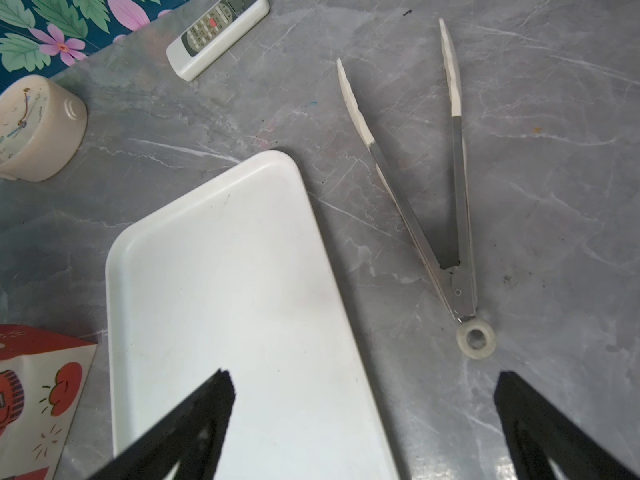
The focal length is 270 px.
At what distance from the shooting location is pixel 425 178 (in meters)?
0.210

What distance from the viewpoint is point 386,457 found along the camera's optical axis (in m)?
0.179

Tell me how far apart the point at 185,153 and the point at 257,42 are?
146 millimetres

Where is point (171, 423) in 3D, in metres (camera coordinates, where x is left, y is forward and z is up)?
(0.037, 0.077, -0.043)

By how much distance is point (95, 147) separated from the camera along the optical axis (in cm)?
38.7

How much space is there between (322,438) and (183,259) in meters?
0.196

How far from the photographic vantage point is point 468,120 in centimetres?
20.6

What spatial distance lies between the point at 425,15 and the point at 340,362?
0.305 metres

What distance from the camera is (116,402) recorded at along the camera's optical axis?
0.271 m

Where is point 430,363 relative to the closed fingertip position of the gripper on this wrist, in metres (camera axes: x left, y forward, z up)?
(-0.064, 0.088, -0.034)

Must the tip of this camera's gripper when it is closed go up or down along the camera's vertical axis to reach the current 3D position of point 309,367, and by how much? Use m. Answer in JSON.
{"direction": "down", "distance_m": 0.044}

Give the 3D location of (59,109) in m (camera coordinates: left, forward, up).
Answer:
(0.310, 0.378, 0.149)

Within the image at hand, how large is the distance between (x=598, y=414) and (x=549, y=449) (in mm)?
140

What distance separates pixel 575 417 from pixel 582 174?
151 millimetres

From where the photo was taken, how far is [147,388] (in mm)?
270

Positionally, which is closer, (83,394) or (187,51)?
(83,394)

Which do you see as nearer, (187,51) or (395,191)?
(395,191)

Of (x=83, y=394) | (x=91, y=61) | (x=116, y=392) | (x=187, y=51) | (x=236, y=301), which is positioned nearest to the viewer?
(x=236, y=301)

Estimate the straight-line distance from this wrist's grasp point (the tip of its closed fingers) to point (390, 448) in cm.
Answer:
12.2

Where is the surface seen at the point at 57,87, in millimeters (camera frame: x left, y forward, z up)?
(319, 388, 178)

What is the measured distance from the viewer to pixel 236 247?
0.264 metres

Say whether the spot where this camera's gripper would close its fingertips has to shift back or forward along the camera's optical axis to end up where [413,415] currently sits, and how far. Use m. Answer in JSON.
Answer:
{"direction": "forward", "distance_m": 0.085}

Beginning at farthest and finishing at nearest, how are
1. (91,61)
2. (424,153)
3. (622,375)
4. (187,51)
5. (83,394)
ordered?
(91,61)
(187,51)
(83,394)
(424,153)
(622,375)

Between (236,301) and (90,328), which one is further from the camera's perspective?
(90,328)

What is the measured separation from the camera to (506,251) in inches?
6.93

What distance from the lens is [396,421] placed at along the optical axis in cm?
18.3

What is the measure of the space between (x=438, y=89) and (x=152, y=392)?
1.165 ft
